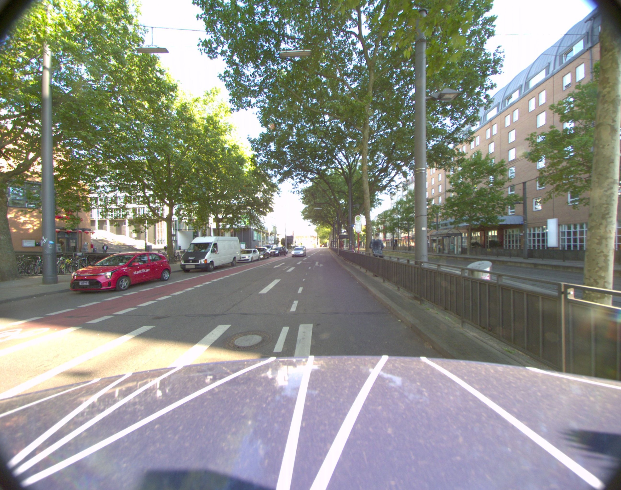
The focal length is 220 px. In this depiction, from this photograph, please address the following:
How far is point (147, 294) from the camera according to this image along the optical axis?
823cm

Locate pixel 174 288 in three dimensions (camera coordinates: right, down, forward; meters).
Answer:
(-5.85, 1.77, 9.29)

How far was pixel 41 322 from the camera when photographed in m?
5.33

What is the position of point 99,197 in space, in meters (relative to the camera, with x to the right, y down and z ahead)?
(-18.14, -4.31, 18.67)

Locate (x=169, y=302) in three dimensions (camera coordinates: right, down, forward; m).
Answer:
(-4.53, 1.76, 6.96)

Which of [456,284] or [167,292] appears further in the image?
[167,292]

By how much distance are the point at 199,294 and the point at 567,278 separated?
16.4 metres

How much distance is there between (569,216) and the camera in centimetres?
2554

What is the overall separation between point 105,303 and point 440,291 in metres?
9.64

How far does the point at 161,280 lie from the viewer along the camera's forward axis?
34.5 ft

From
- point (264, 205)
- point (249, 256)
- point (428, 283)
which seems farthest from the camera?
point (264, 205)

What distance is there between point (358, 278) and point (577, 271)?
11.9m

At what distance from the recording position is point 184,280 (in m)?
11.7

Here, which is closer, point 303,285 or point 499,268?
point 303,285

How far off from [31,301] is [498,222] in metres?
33.7

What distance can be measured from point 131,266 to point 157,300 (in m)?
2.80

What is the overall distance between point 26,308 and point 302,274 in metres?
10.2

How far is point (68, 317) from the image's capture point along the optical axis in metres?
5.70

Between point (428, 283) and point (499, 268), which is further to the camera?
point (499, 268)

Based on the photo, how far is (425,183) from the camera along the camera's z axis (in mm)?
5092

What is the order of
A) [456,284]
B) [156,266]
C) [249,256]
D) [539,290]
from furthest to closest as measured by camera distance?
[249,256], [156,266], [539,290], [456,284]

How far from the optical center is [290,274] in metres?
13.0

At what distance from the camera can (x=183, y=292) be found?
28.0 ft
